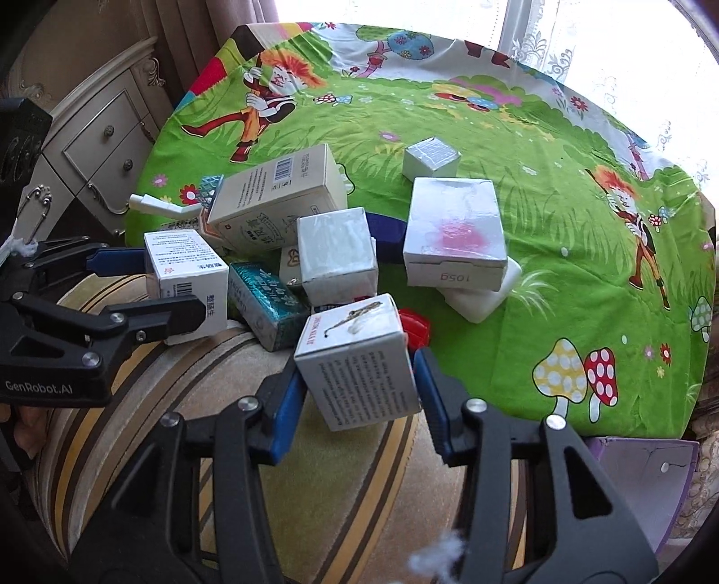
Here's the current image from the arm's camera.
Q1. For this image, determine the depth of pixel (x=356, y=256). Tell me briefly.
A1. Roughly 0.142 m from the viewpoint.

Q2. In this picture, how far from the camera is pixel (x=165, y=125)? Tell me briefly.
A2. Its depth is about 0.249 m.

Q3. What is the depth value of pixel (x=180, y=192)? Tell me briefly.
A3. I'd say 0.249 m.

